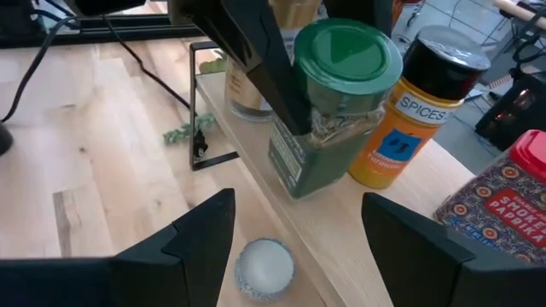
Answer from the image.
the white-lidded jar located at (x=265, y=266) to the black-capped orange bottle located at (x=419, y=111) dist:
8 inches
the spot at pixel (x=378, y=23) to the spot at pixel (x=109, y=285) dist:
5 inches
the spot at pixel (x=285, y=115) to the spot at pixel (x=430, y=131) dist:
4 inches
